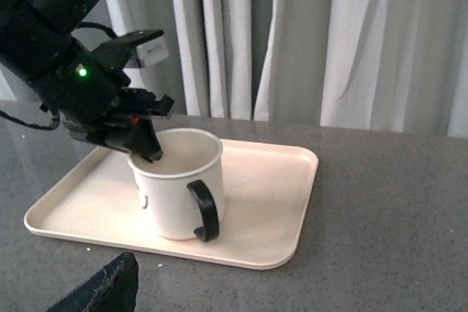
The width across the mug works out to eight centimetres.
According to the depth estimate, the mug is forty centimetres from the camera.
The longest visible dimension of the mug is twelve centimetres.
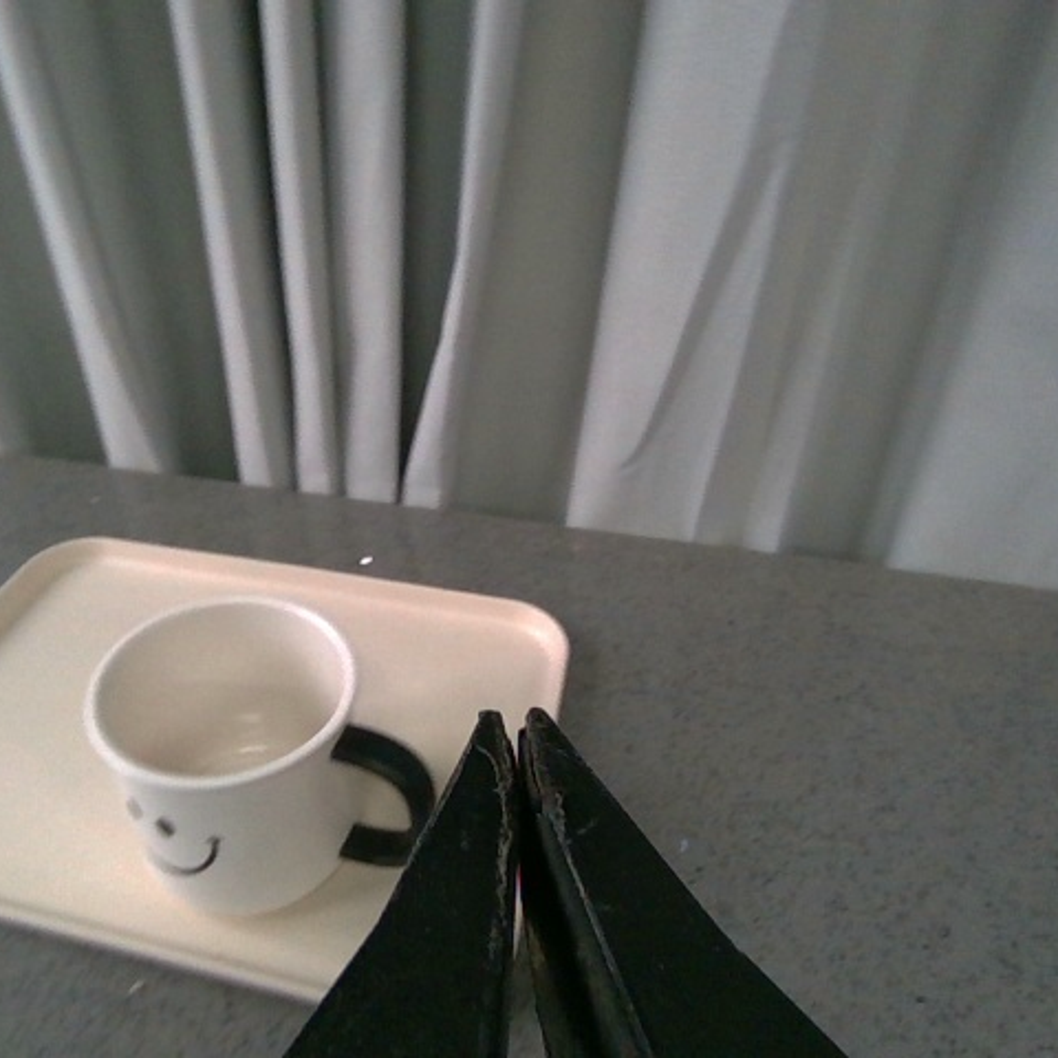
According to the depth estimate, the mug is thirty-six centimetres from the camera.
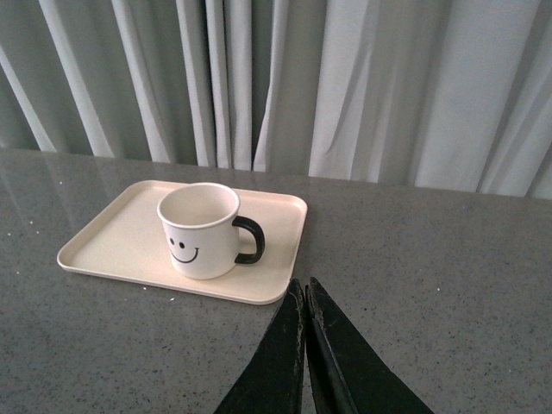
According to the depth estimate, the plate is forty-seven centimetres from the camera.
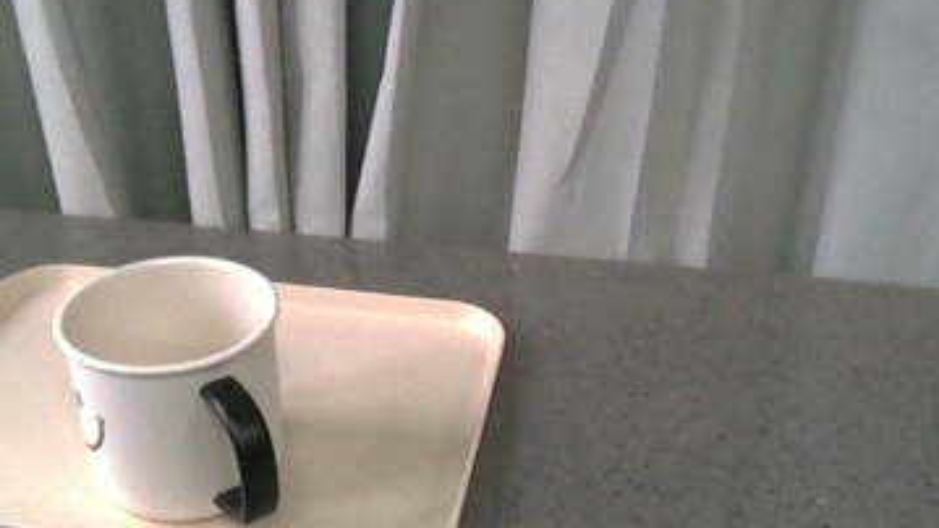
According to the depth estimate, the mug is forty-one centimetres from the camera.
